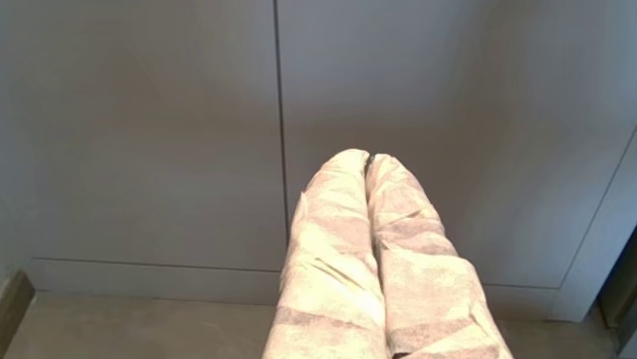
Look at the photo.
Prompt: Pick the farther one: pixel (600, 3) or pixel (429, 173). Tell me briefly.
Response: Pixel (429, 173) lies farther out.

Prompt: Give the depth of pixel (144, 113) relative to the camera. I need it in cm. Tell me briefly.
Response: Its depth is about 86.1 centimetres.

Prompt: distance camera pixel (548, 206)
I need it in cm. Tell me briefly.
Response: Estimated at 96.2 centimetres.

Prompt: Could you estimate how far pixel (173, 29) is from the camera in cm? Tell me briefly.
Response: Its depth is about 76.5 centimetres.

